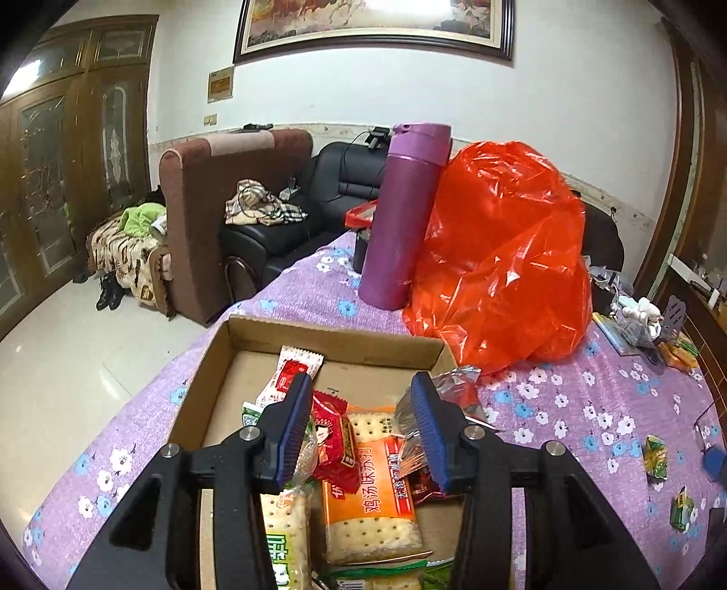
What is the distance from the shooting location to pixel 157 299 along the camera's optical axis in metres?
1.268

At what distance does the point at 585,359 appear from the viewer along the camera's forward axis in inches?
11.18

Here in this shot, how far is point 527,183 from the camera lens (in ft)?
0.741

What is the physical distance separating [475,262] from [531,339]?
10.9 cm

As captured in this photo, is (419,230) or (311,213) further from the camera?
(311,213)

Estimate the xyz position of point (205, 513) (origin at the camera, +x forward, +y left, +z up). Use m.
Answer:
(0.125, 0.105, -0.139)

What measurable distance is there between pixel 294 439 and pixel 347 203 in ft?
4.699

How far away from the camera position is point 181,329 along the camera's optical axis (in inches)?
50.68

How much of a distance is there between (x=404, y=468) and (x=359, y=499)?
3.5 cm

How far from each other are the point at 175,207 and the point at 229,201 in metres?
0.264

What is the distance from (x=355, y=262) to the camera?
402mm

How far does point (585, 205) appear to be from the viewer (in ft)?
3.584

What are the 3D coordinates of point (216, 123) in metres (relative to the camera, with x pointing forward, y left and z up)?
(1.696, 1.202, 1.495)

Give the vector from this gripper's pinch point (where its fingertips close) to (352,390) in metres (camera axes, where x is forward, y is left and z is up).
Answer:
(0.103, 0.008, -0.039)

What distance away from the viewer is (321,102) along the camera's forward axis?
1428mm

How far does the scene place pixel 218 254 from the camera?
3.911ft

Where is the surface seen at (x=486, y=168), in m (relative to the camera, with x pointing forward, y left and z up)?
(0.245, -0.129, 0.143)

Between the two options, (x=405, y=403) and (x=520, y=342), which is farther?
(x=520, y=342)

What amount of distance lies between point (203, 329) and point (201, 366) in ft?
4.347

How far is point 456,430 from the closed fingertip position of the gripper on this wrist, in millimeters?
61

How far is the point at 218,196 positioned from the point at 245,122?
1.100 m

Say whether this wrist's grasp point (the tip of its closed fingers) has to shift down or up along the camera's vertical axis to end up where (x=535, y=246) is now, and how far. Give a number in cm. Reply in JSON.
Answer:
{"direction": "up", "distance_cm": 9.0}

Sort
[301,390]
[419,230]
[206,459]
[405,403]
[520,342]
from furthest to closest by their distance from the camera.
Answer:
[419,230], [520,342], [405,403], [301,390], [206,459]

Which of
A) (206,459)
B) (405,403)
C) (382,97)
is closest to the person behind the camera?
(206,459)

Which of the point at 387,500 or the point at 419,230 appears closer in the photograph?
the point at 387,500

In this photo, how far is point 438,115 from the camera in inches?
50.12

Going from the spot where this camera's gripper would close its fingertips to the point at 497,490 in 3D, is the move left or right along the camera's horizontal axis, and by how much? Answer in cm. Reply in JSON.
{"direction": "right", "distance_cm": 3.3}
